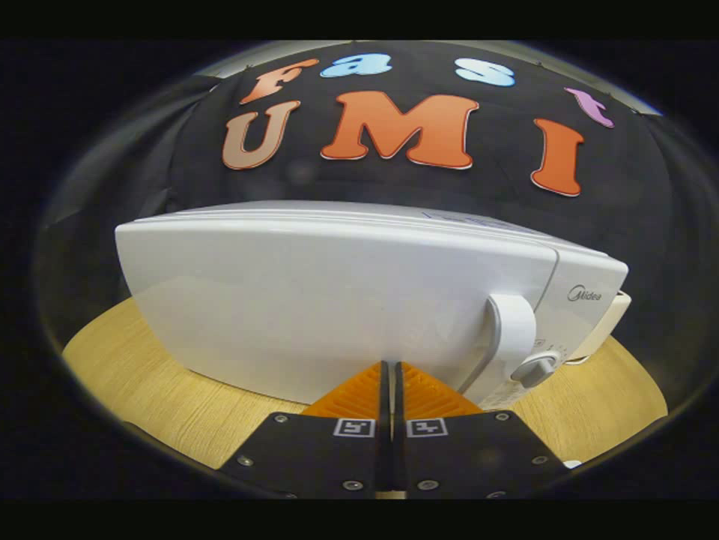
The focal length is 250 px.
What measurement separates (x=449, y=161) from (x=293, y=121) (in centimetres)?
46.3

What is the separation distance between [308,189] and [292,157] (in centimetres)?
12.5

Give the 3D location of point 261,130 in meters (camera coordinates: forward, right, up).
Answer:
(0.602, -0.327, 0.498)

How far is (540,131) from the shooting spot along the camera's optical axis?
1.342ft

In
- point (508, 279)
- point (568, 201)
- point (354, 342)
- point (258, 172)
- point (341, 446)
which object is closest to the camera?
point (341, 446)

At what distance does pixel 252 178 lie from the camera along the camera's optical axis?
2.204 feet

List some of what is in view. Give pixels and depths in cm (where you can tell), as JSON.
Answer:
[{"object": "wooden table", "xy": [155, 405]}, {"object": "white microwave", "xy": [327, 301], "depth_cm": 13.2}, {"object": "round knob", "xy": [535, 369]}]

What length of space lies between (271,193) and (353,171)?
0.866 ft

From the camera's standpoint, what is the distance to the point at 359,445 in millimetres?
60

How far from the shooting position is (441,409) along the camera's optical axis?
0.08 m

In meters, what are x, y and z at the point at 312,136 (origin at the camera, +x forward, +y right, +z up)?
(0.576, -0.143, 0.422)

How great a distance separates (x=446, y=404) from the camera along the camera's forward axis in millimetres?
87

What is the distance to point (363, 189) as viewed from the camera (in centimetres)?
60.2

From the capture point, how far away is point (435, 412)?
0.268 ft

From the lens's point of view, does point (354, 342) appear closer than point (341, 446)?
No

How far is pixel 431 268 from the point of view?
0.370 feet

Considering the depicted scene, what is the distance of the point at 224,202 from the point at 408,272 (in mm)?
842

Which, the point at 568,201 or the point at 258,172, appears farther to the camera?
the point at 258,172
